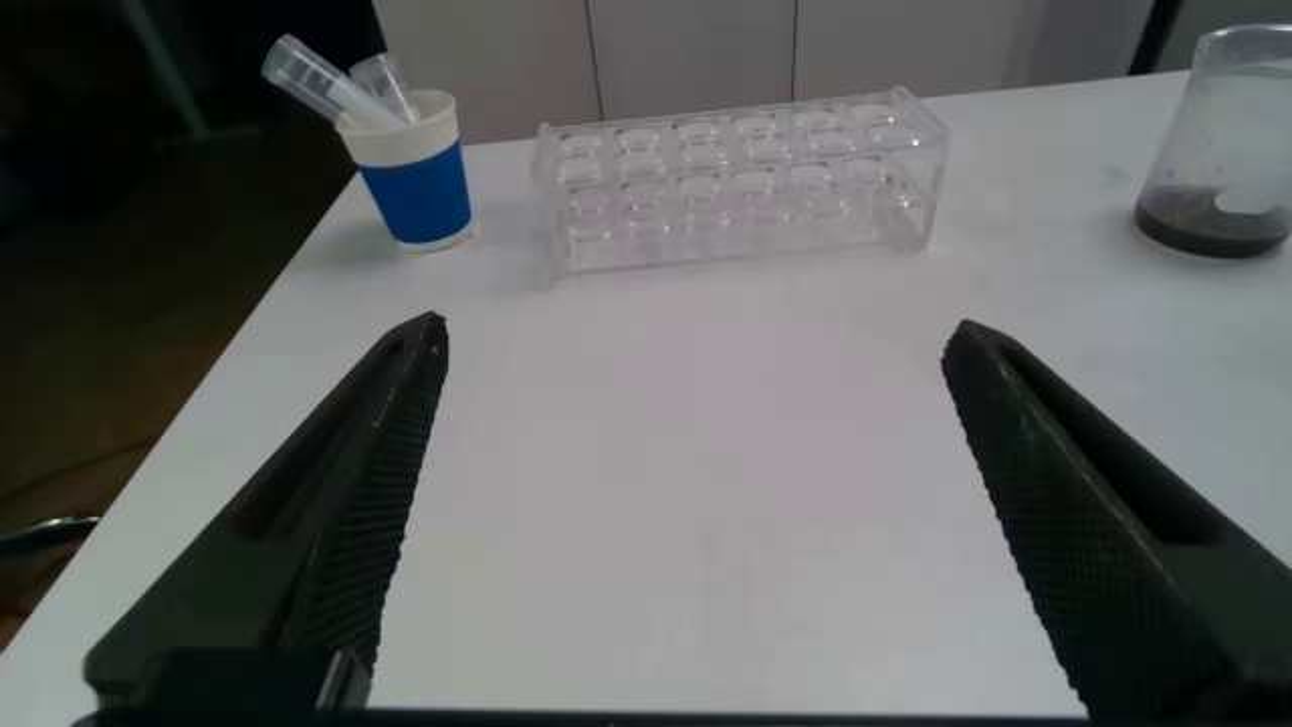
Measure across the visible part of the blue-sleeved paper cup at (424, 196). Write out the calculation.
Physical size ≈ 8.6 cm
Opposite edges: (401, 129), (443, 247)
Size in the image = √((443 - 401)² + (247 - 129)²) = 125 px
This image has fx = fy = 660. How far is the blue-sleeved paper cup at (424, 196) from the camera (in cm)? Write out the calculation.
Depth = focal length × physical size / size in the image = 660 × 8.6 / 125 = 45.4 cm
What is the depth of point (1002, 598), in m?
0.234
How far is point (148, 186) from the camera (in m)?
2.657
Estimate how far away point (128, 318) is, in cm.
194.7
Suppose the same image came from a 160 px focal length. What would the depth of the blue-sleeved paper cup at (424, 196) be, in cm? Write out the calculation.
Depth = focal length × physical size / size in the image = 160 × 8.6 / 125 = 11.0 cm
